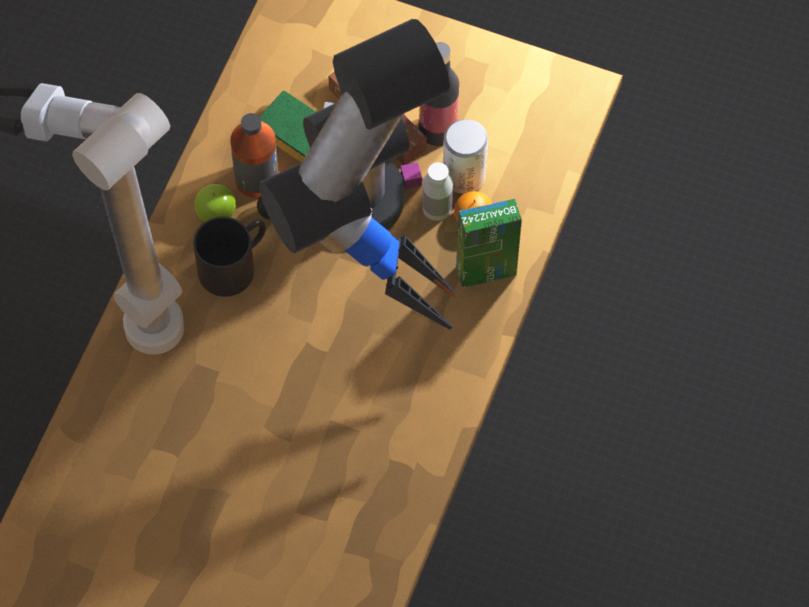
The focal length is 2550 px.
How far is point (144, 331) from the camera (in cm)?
376.4
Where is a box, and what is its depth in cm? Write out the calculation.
Pixel: (488, 243)
Opposite edges: (457, 250), (520, 235)
Apparent size = sqrt((520 - 457)^2 + (250 - 235)^2) = 65 px
Physical size: about 9.6 cm
Distance from the camera = focal length * physical size / apparent size = 2550 * 9.6 / 65 = 376.6 cm
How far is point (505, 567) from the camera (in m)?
4.43
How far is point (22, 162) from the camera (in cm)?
477.8
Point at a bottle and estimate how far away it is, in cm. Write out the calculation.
Pixel: (253, 154)
Opposite edges: (232, 157), (276, 153)
Apparent size = sqrt((276 - 232)^2 + (157 - 153)^2) = 44 px
Physical size: about 6.5 cm
Distance from the camera = focal length * physical size / apparent size = 2550 * 6.5 / 44 = 376.7 cm
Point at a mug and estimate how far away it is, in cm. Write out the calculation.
Pixel: (226, 254)
Opposite edges: (223, 295), (231, 217)
Apparent size = sqrt((231 - 223)^2 + (295 - 217)^2) = 78 px
Physical size: about 11.8 cm
Distance from the camera = focal length * physical size / apparent size = 2550 * 11.8 / 78 = 385.8 cm
